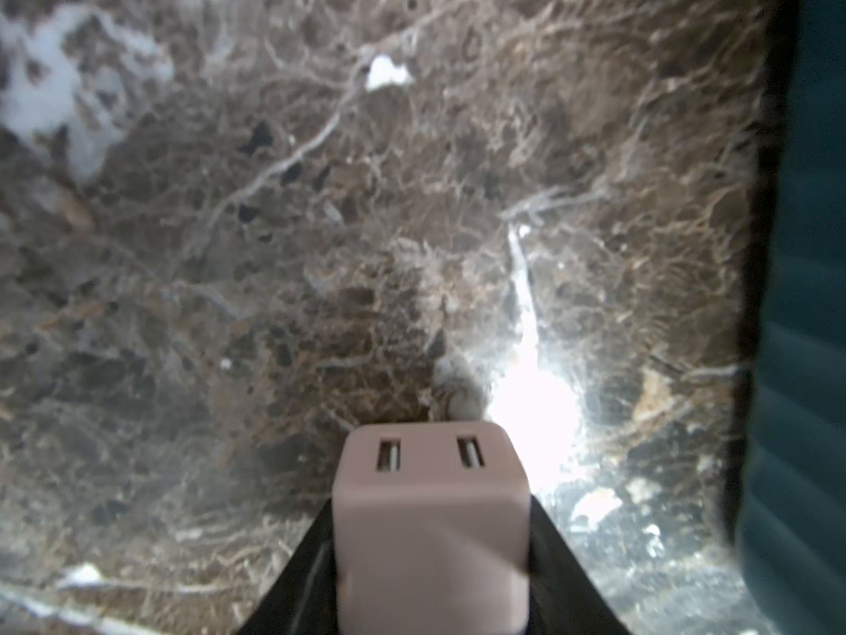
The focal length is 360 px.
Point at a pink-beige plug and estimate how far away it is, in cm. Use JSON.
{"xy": [431, 499], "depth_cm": 6.6}
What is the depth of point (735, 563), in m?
0.119
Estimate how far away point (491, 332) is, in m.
0.089
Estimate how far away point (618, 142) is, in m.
0.080
